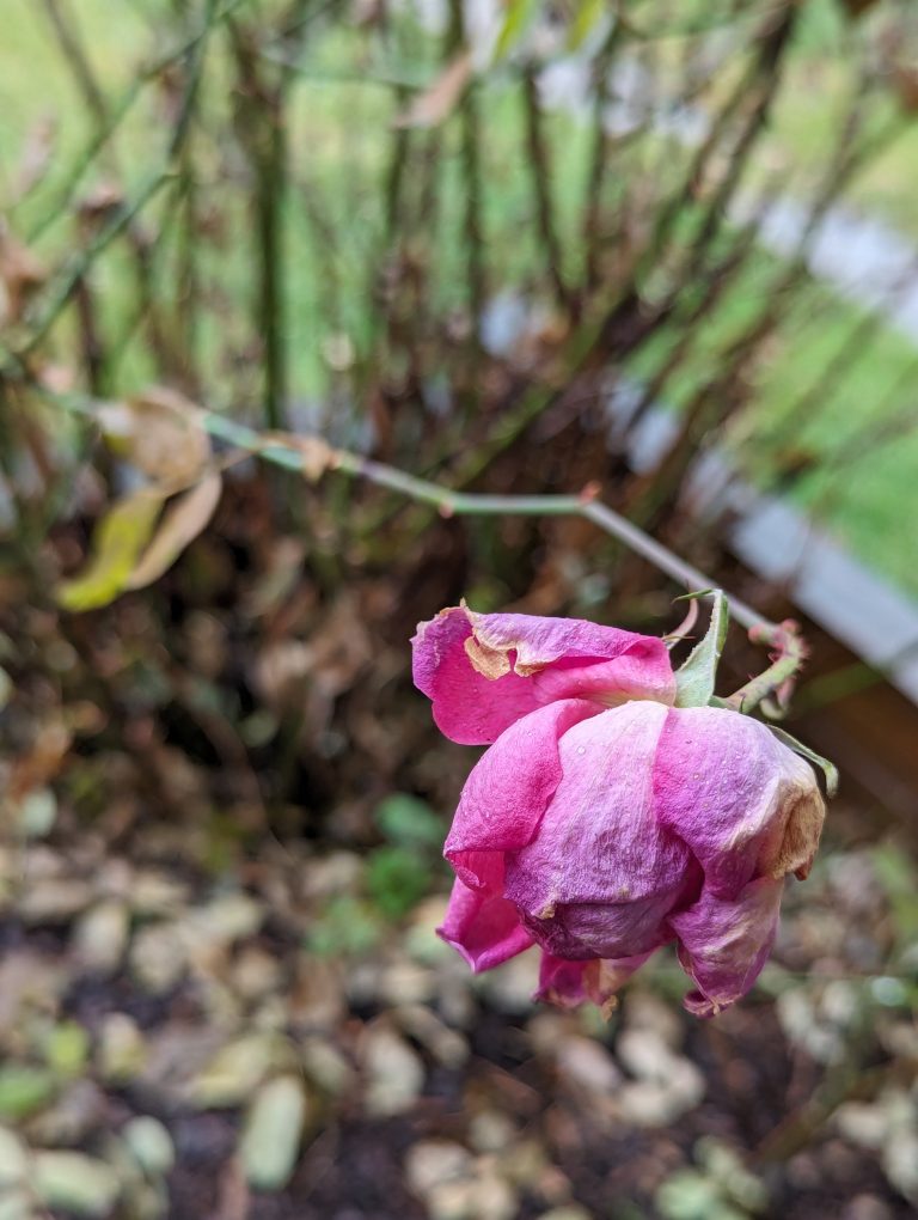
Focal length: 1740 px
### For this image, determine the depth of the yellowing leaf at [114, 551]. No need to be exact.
411 mm.

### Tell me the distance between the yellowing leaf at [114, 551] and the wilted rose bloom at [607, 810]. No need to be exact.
192 mm.

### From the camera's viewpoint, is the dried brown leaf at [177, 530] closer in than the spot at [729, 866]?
No.

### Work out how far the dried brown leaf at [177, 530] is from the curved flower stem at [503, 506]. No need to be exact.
84 mm.

